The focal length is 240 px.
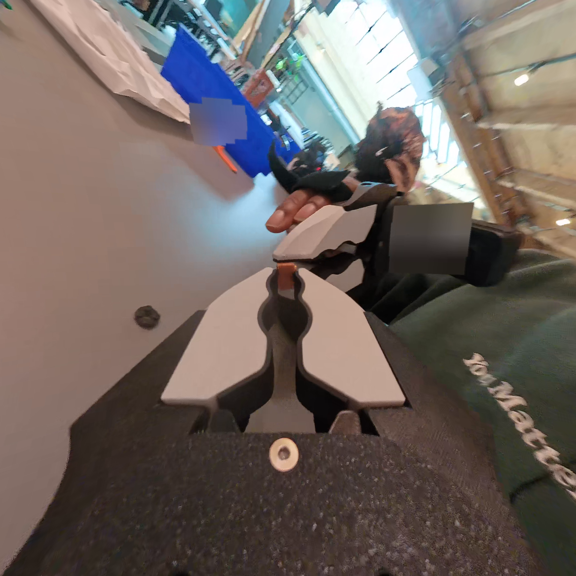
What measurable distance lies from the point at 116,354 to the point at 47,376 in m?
0.032

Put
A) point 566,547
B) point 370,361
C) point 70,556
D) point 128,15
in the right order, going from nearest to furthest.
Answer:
point 70,556
point 370,361
point 566,547
point 128,15

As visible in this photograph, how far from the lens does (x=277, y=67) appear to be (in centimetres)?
475.4

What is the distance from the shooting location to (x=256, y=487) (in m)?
0.044

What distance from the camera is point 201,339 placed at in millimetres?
80

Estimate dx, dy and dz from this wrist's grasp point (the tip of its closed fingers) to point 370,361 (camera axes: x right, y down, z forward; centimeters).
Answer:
(2.7, 3.2, -6.9)

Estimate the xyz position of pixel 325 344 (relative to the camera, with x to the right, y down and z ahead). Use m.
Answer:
(0.013, 0.019, 0.080)

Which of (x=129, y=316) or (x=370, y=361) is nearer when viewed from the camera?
(x=370, y=361)

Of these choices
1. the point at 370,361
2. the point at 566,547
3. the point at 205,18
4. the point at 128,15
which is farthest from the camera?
the point at 205,18

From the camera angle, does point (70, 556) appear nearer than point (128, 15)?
Yes

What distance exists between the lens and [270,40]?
90.6 cm

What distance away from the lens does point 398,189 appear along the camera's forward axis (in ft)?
3.425

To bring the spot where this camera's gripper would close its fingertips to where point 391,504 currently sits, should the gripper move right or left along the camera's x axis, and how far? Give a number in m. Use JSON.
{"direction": "right", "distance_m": 0.020}

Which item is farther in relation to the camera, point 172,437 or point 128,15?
point 128,15

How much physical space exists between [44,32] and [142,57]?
10.5 cm

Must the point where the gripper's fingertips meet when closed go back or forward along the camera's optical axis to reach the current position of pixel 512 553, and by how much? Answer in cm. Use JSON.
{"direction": "back", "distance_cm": 10.3}

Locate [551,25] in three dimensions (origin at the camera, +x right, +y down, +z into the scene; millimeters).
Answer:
(2774, -2758, 2540)

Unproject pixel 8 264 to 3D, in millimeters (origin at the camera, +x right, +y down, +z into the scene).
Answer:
(-150, -13, 130)

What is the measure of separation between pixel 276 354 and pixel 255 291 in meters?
0.178

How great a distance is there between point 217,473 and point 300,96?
247.64 inches

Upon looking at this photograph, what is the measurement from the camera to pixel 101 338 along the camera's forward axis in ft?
0.473

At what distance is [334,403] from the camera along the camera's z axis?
66 millimetres

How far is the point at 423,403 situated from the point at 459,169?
6482mm

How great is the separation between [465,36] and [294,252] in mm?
5195

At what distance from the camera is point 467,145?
420.3 centimetres

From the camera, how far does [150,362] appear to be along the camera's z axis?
7.2cm

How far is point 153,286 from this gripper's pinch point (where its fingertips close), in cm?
11.8
